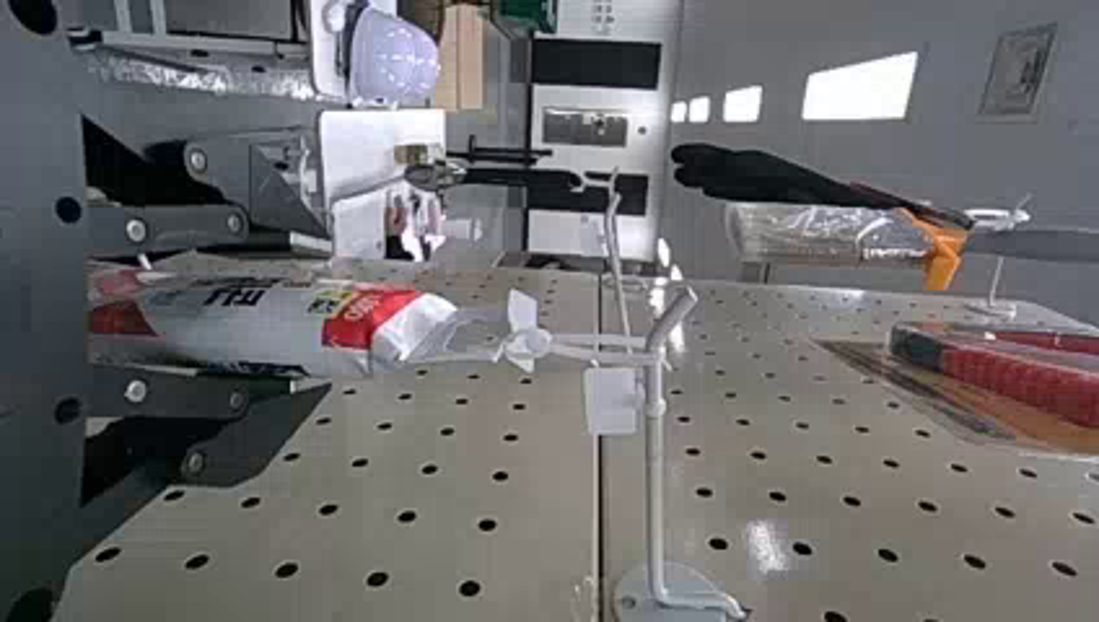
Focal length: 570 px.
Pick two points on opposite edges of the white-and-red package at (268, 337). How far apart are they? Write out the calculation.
Real size ≈ 2.2 cm
Opposite edges: (267, 371), (272, 280)
Size in pixels = √((272 − 267)² + (371 − 280)²) = 91 px
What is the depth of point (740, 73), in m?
3.586
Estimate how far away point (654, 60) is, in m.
4.163
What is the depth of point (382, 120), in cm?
177.2
